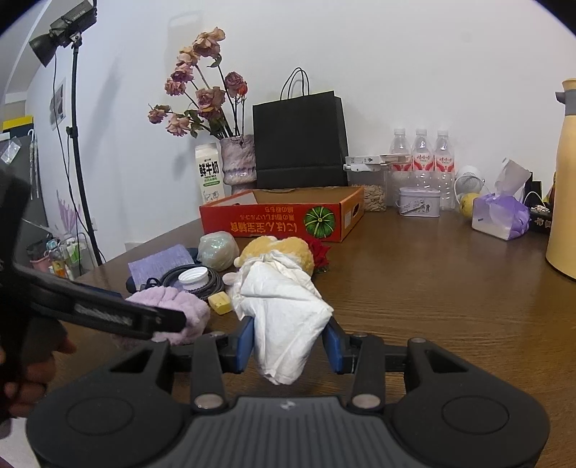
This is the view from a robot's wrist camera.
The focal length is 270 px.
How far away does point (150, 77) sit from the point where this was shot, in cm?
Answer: It's about 87.1 centimeters away.
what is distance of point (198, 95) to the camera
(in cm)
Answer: It's 60.2 centimeters away.
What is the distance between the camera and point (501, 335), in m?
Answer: The camera is 0.189 meters from point (501, 335).
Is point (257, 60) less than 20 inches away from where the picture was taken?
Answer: no
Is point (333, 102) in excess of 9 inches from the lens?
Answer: yes
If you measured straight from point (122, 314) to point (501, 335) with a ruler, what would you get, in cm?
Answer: About 31.6 centimeters.
